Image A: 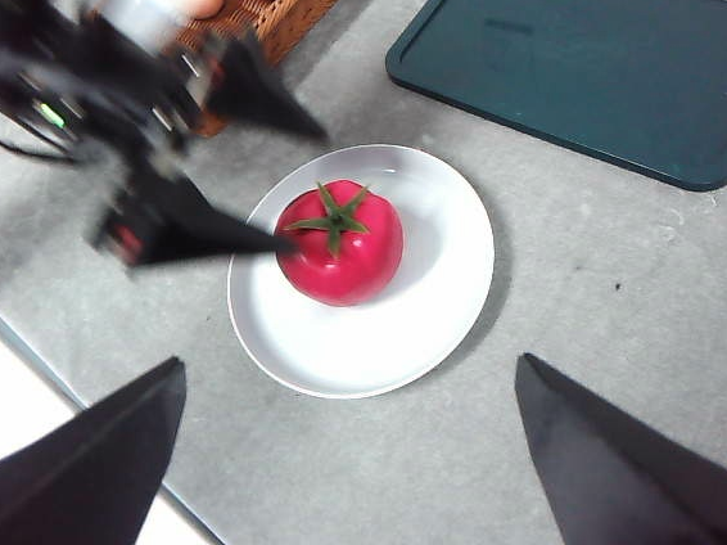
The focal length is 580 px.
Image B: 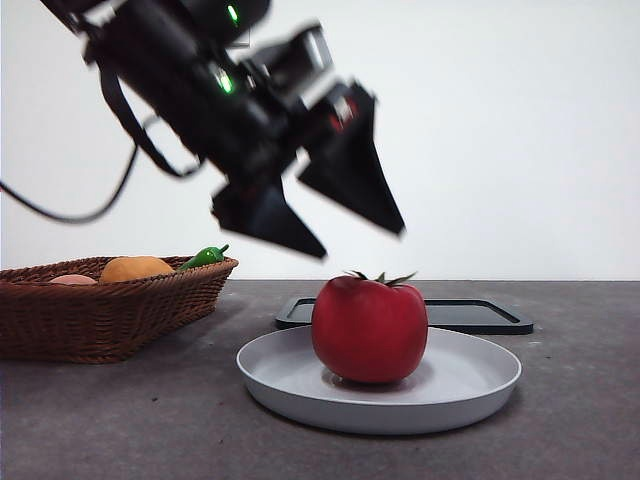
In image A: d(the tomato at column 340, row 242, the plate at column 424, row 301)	8 cm.
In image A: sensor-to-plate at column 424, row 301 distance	37 cm.
